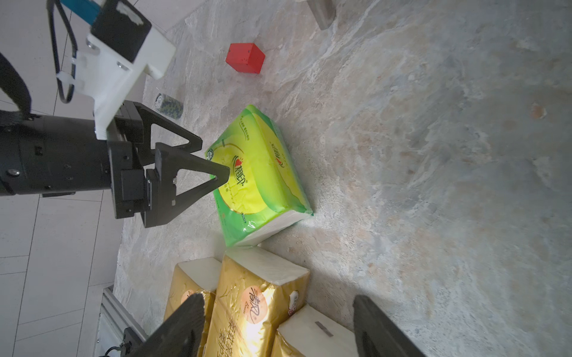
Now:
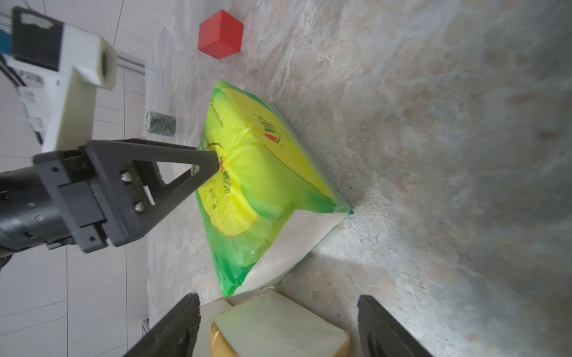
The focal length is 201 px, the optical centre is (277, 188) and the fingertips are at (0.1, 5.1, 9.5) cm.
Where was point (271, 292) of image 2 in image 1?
[260, 248]
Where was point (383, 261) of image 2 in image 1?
[335, 227]
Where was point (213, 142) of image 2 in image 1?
[235, 144]
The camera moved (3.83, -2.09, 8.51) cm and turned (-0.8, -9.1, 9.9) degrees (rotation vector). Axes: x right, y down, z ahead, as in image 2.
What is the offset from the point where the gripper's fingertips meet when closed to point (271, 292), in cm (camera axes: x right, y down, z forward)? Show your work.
In image 1: (260, 248)
Lens distortion: small
Corrected for the turn = (260, 248) rotated by (0.8, 9.1, -9.9) degrees = (302, 244)
Parallax in y = 244 - 292 = -48 px
Pixels from centre = 244 - 188 = 56 px
Depth = (focal length · move down - pixels from centre · move ahead) / parallax = (201 · (-2.09) - 56 · 8.51) / (-48) = (-420.09 - 476.56) / (-48) = -896.65 / (-48) = 18.7 cm
Right of the camera ≈ -0.5 cm
Down from the camera ≈ 9.1 cm
Offset = (right, down, depth) - fingertips = (-0.5, 9.1, 18.7) - (0.1, 5.1, 9.5) = (-0.6, 4.0, 9.2) cm
Between the fingers? no
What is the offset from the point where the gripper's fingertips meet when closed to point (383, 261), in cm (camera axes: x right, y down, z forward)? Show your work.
In image 1: (335, 227)
Lens distortion: small
Corrected for the turn = (335, 227) rotated by (0.8, 9.1, -9.9) degrees = (377, 212)
Parallax in y = 212 - 261 = -49 px
Pixels from centre = 212 - 188 = 24 px
Depth = (focal length · move down - pixels from centre · move ahead) / parallax = (201 · (-2.09) - 24 · 8.51) / (-49) = (-420.09 - 204.24) / (-49) = -624.33 / (-49) = 12.7 cm
Right of the camera ≈ 6.8 cm
Down from the camera ≈ 4.3 cm
Offset = (right, down, depth) - fingertips = (6.8, 4.3, 12.7) - (0.1, 5.1, 9.5) = (6.7, -0.8, 3.2) cm
Between the fingers? no
